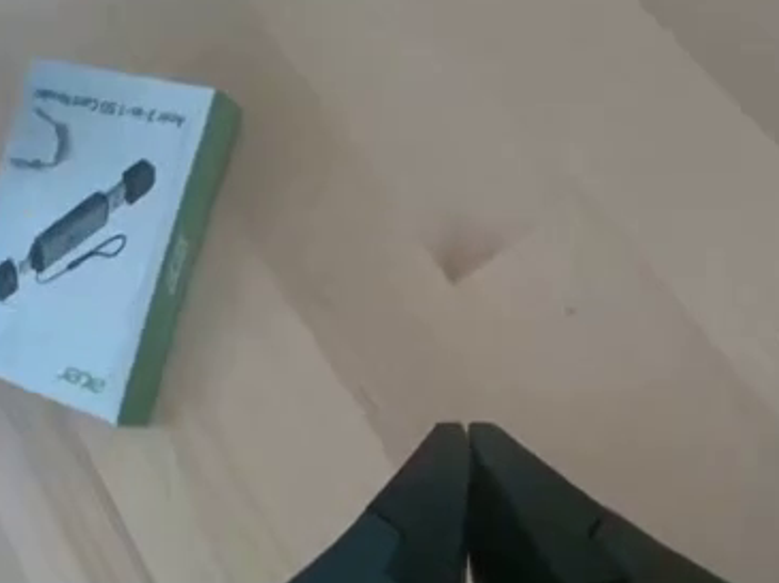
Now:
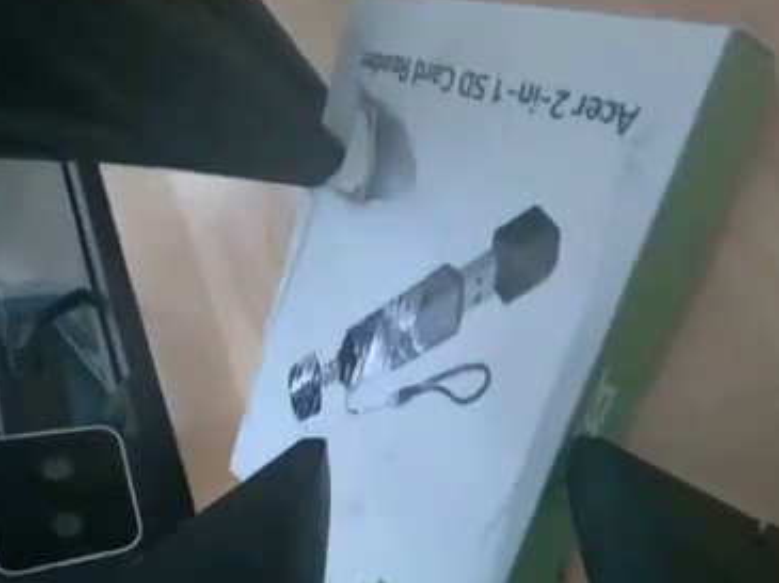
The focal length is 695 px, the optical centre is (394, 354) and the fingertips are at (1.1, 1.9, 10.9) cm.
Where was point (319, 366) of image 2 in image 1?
[14, 265]
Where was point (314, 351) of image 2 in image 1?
[9, 258]
